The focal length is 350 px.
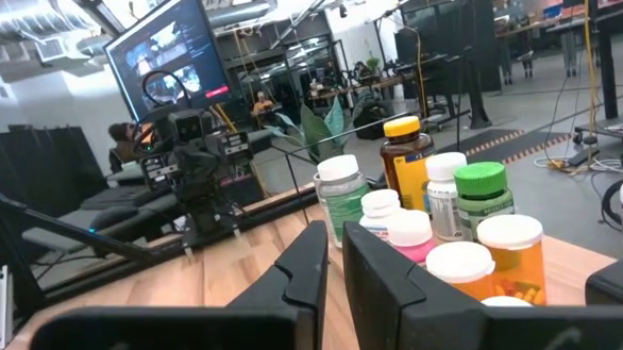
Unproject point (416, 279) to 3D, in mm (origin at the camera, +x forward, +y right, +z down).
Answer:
(68, 21, 20)

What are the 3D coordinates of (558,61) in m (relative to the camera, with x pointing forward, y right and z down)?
(4.331, 3.100, -1.428)

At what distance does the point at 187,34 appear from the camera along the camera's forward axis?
107.7 centimetres

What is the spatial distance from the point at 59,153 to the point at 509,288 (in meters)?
4.99

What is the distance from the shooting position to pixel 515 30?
4387 mm

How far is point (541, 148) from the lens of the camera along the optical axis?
2.93m

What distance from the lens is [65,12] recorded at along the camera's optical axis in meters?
3.90

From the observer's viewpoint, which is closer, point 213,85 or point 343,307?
point 343,307

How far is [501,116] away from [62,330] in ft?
14.99

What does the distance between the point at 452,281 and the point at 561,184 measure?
255.3cm

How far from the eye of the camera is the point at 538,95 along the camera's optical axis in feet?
14.03

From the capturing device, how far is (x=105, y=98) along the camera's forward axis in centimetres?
447.7

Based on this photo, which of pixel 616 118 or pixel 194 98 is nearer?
pixel 194 98

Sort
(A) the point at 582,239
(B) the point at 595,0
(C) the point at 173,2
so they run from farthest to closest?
(B) the point at 595,0 → (A) the point at 582,239 → (C) the point at 173,2

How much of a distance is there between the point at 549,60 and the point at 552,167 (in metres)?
2.64

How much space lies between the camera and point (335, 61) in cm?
505.8

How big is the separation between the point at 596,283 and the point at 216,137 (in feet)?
1.69

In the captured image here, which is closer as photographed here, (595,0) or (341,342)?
(341,342)

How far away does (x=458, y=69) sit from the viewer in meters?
4.01

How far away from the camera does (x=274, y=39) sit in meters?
5.06

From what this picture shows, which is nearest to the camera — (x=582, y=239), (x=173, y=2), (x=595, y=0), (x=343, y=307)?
(x=343, y=307)

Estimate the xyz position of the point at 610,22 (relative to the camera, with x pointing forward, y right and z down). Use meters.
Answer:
(2.620, 2.262, -1.150)

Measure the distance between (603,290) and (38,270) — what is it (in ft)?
2.92
